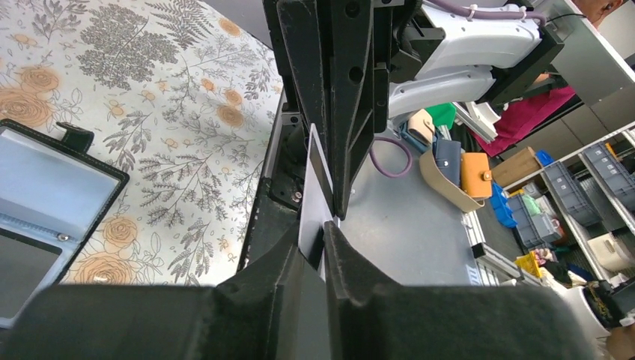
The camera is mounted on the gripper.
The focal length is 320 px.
**How far is the spot at pixel (325, 29) from me, looking through this camera, in inches?**
It's 7 inches away.

**How far is the spot at pixel (224, 280) from me, looking through this camera, in inches?**
It's 3 inches away.

**How far is the spot at pixel (375, 167) from me, looking through this camera, in inches?**
It's 24 inches away.

**How far is the spot at pixel (56, 49) from me, looking through this camera, in inches?**
It's 13 inches away.

**How far is the spot at pixel (16, 266) from me, looking through this camera, in inches?**
It's 9 inches away.

**How far is the spot at pixel (247, 152) from me, looking through this camera, in inches?**
It's 17 inches away.

**The spot at pixel (524, 154) is how far from the camera, in inches?**
Roughly 147 inches from the viewpoint.

**How far is the spot at pixel (224, 280) located from the spot at pixel (325, 29), in inches?**
I'd say 6 inches.

